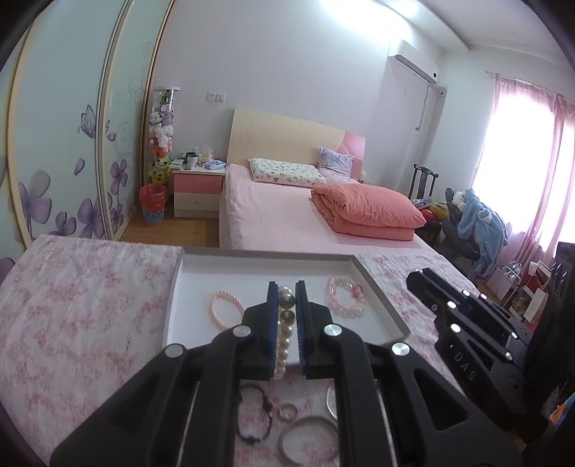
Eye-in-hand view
What's the distance to the shallow grey-rimmed tray at 266,255 from the camera position? (in cm) Number only. Don't guess: give 'N/A' if it isn't shown.
38.3
